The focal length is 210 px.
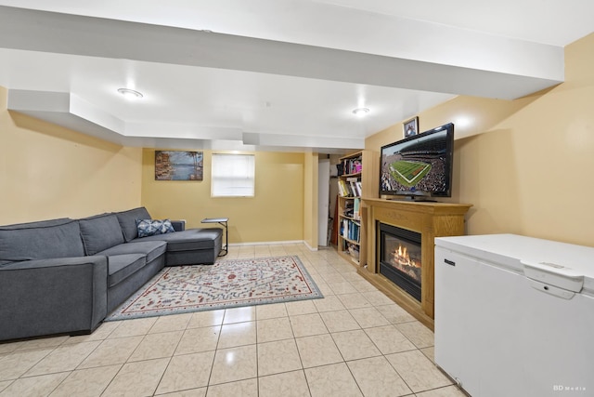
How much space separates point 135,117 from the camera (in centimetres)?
299

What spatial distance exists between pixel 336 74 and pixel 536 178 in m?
1.61

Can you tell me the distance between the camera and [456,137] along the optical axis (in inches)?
84.1

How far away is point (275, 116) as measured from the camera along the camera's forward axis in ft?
9.44

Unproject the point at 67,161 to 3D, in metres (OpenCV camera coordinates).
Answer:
(-2.98, -0.48, 2.77)

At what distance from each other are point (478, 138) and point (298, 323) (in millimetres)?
2368

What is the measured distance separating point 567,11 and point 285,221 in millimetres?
4600

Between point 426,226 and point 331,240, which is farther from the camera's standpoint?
point 331,240

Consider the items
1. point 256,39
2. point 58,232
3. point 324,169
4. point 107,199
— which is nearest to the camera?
point 256,39

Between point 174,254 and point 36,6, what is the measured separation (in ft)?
10.5

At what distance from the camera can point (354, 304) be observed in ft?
7.78

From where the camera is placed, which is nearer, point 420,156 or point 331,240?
point 420,156

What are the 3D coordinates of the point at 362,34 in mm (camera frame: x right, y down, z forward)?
(353, -881, 1150)

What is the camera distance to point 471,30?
1293 mm

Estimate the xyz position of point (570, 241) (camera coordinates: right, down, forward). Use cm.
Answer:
(173, 27, 135)

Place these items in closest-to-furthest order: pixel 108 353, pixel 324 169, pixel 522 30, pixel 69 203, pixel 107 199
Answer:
pixel 522 30 < pixel 108 353 < pixel 69 203 < pixel 107 199 < pixel 324 169

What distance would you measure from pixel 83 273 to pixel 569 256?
3300 mm

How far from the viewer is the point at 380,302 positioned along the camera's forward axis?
2.42 meters

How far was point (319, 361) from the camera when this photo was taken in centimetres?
156

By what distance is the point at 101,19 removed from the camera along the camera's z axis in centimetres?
95

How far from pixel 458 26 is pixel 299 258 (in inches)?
142

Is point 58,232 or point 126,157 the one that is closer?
point 58,232

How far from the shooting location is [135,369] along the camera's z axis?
4.88 feet
